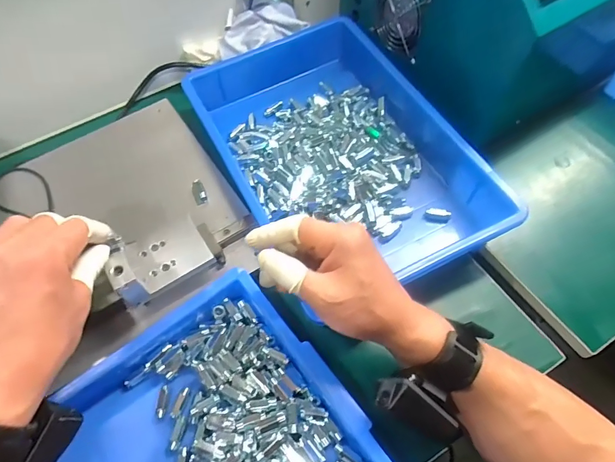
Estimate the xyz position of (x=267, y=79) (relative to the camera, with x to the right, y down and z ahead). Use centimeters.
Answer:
(-5.7, -21.3, 57.0)

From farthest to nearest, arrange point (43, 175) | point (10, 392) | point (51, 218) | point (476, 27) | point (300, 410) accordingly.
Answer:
1. point (43, 175)
2. point (476, 27)
3. point (300, 410)
4. point (51, 218)
5. point (10, 392)

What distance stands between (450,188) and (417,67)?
0.532 ft

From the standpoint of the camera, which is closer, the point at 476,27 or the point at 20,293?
the point at 20,293

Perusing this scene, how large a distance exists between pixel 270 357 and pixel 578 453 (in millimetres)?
252

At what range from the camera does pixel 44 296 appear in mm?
253

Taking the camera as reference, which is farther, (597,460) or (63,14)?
(63,14)

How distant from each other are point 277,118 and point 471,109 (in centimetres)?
24.0

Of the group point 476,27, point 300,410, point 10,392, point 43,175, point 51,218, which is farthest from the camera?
point 43,175

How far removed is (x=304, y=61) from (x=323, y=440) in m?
0.484

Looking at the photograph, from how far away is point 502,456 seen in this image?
326 mm

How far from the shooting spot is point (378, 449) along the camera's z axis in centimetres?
32.0

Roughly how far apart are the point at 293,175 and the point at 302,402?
24.3 cm

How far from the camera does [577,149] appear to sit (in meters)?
0.517

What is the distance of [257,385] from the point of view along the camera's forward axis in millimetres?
367

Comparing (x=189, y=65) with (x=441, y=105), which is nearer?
(x=441, y=105)

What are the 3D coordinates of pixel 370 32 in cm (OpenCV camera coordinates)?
(8.5, -27.1, 56.0)

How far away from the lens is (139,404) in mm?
378

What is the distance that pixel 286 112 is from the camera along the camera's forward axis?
1.796 ft

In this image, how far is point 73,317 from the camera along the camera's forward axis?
0.274m

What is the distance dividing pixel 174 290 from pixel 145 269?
0.129 feet

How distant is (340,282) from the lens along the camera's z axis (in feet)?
0.980

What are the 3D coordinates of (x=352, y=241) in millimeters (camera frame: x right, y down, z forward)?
(33, 8, 301)
